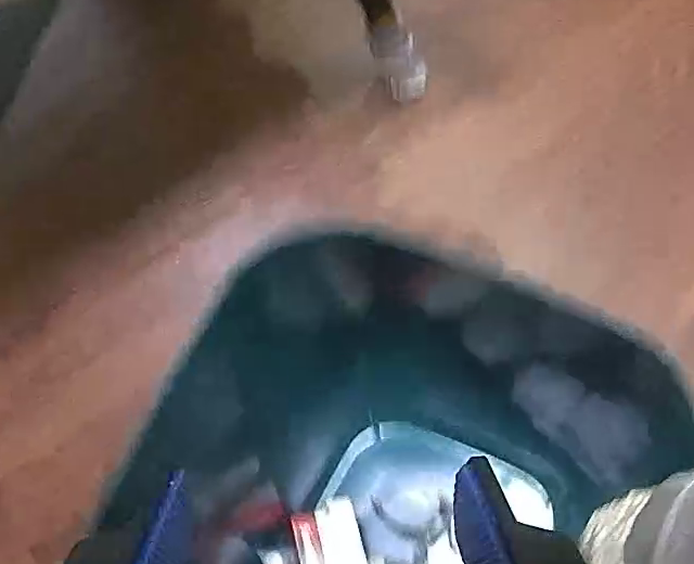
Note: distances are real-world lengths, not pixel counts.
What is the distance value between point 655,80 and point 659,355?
534 millimetres

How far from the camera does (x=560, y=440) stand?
41.0 centimetres

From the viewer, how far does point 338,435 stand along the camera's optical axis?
51.1 cm

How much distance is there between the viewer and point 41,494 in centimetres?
57.2

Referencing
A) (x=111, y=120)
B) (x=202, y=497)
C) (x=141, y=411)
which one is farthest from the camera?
(x=111, y=120)

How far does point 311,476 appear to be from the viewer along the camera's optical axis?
50.2 cm

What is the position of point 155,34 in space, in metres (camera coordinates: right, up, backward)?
(-0.256, 0.337, -0.832)

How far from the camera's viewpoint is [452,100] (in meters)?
0.695

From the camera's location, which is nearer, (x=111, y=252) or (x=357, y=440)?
(x=357, y=440)

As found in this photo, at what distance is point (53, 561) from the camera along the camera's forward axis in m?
0.541

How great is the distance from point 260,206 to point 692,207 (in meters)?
0.436

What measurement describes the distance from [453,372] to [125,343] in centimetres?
35.3

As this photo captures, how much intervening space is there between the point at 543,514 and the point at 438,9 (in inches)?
23.09

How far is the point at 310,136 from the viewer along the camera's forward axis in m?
0.702

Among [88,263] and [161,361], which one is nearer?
[161,361]

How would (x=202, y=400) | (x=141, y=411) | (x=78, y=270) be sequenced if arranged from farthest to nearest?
1. (x=78, y=270)
2. (x=141, y=411)
3. (x=202, y=400)

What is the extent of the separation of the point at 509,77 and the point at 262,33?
31.0 centimetres

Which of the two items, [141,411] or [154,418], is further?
[141,411]

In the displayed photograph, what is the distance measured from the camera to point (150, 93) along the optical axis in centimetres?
77.7

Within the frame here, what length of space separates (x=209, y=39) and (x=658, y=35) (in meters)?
0.558

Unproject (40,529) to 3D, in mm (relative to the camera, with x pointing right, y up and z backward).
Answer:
(-291, -236, -556)

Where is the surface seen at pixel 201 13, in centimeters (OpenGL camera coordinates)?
(-19.3, 36.2, -83.2)

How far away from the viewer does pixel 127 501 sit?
0.906ft
